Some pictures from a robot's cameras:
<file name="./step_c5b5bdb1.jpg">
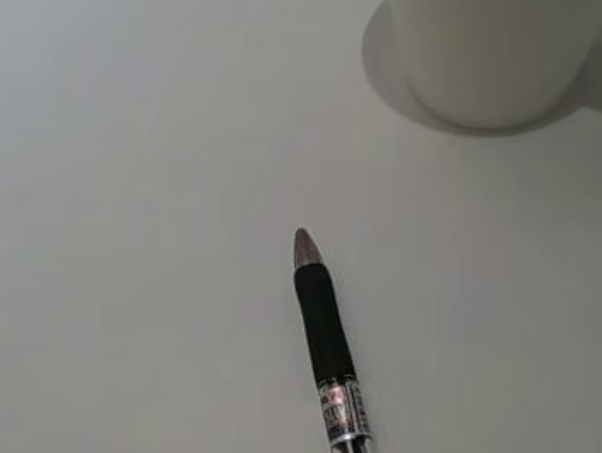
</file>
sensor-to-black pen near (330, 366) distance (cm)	17.5
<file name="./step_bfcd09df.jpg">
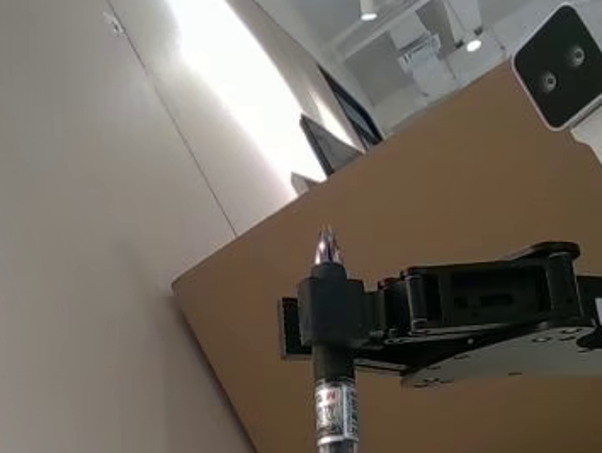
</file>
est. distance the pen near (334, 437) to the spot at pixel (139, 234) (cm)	96.6
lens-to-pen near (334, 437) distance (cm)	16.1
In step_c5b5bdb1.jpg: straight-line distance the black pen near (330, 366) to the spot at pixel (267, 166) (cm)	7.4
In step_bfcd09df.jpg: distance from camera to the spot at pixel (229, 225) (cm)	145.3
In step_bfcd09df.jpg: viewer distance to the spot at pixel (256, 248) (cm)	98.0
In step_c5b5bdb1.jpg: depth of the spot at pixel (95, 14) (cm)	28.3
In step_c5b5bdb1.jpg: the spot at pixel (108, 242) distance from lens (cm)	21.3
